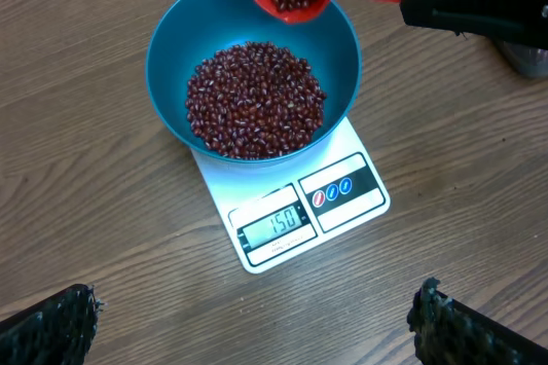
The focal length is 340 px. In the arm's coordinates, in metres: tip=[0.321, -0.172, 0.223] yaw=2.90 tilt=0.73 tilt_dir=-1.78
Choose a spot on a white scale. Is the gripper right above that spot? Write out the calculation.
White scale: at (292, 202)
Going straight down, the gripper lands at: (262, 287)
Gap right in the picture ≈ 0.027 m
Gap up in the picture ≈ 0.077 m
Picture right, in the arm's axes = (cos(yaw), sin(yaw)) = (cos(2.90), sin(2.90)) = (-0.971, 0.239)
Picture up, in the arm's axes = (-sin(yaw), cos(yaw)) = (-0.239, -0.971)
Move = gap right · picture right + gap up · picture up = 0.027 · (-0.971, 0.239) + 0.077 · (-0.239, -0.971) = (-0.045, -0.068) m
Target = tip + move = (0.321, -0.172) + (-0.045, -0.068) = (0.276, -0.240) m
Length of the move = √((-0.045)² + (-0.068)²) = 0.082 m
Lined up (within 0.02 m)? 0.082 ≥ 0.02, so no
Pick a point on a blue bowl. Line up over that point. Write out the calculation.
Blue bowl: at (203, 26)
Going straight down, the gripper lands at: (262, 287)
Gap right in the picture ≈ -0.056 m
Gap up in the picture ≈ 0.228 m
Picture right, in the arm's axes = (cos(yaw), sin(yaw)) = (cos(2.90), sin(2.90)) = (-0.971, 0.239)
Picture up, in the arm's axes = (-sin(yaw), cos(yaw)) = (-0.239, -0.971)
Move = gap right · picture right + gap up · picture up = -0.056 · (-0.971, 0.239) + 0.228 · (-0.239, -0.971) = (0.000, -0.235) m
Target = tip + move = (0.321, -0.172) + (0.000, -0.235) = (0.321, -0.407) m
Length of the move = √(0.000² + (-0.235)²) = 0.235 m
Lined up before moving (within 0.02 m)? 0.235 ≥ 0.02, so no
